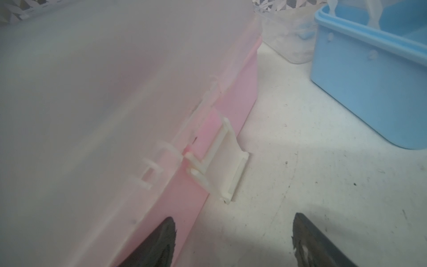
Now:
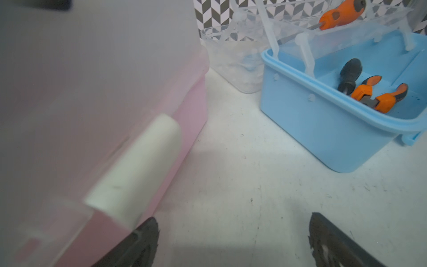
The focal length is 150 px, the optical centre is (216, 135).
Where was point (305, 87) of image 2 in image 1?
[365, 44]
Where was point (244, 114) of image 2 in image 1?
[290, 84]
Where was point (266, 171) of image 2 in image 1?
[307, 139]
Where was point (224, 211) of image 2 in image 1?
[257, 167]
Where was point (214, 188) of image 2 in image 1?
[250, 149]
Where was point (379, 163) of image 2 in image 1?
out of view
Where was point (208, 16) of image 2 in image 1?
out of view
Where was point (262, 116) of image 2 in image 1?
[311, 87]
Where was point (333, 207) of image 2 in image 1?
[385, 182]
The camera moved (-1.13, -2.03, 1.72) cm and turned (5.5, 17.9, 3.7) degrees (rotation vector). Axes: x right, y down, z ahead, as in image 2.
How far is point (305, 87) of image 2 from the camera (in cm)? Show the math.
Match in image 1: (365, 44)
Lens distortion: small, but non-square pixels can throw off triangulation
Depth by eye: about 14.7 cm
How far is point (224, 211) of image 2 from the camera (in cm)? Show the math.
Match in image 1: (257, 167)
Lens distortion: small, but non-square pixels can throw off triangulation
Depth by eye: about 13.7 cm
